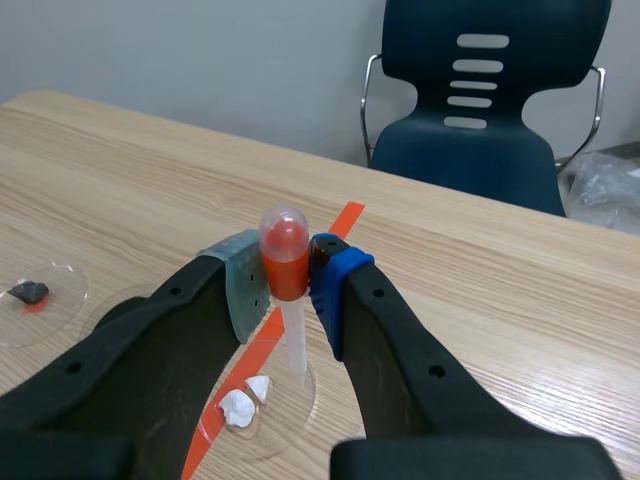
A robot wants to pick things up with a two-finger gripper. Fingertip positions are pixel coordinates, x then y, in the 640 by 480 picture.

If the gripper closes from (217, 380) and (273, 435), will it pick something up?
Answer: Yes

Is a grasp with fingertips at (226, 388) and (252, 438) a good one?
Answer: Yes

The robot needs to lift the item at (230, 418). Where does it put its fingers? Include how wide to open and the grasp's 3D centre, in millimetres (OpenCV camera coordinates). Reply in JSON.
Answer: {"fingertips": [[227, 386], [256, 437]], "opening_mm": 46, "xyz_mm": [-63, 128, 288]}

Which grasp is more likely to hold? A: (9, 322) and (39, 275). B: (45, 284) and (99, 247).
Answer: A

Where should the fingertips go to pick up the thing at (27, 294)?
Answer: [[0, 316], [63, 276]]

